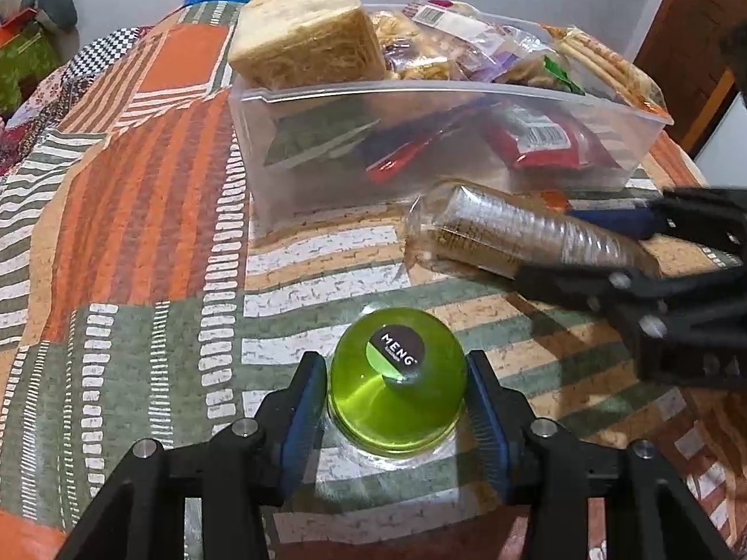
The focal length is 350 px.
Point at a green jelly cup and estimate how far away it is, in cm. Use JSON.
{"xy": [396, 393], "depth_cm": 9.5}
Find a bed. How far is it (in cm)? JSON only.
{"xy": [125, 221], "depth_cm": 16.3}
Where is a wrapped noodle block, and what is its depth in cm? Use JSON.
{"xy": [310, 42], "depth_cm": 10.6}
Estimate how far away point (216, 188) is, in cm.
19.0
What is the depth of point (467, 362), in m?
0.11
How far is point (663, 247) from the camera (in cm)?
19.7
